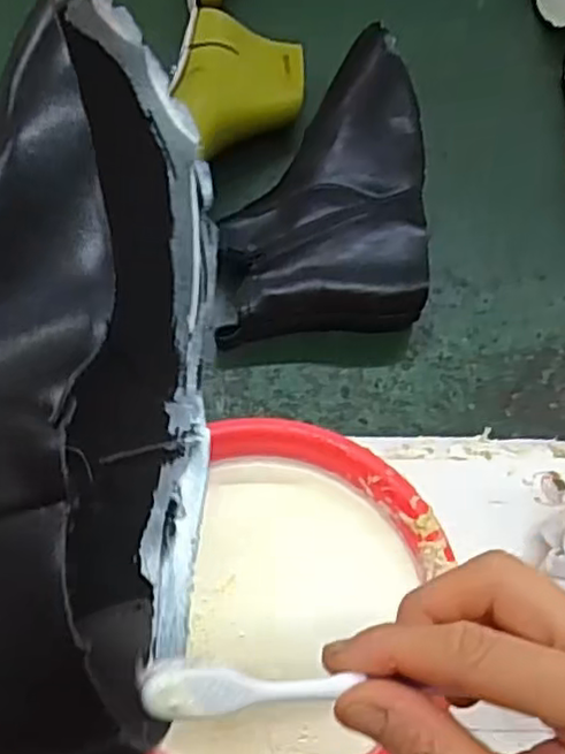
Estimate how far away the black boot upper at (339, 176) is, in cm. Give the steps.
Endpoints: (372, 23), (370, 332)
True size: about 23.3 cm
Apparent size = sqrt((372 - 370)^2 + (332 - 23)^2) = 309 px
Focal length: about 760 px
Depth = focal length * true size / apparent size = 760 * 23.3 / 309 = 57.3 cm
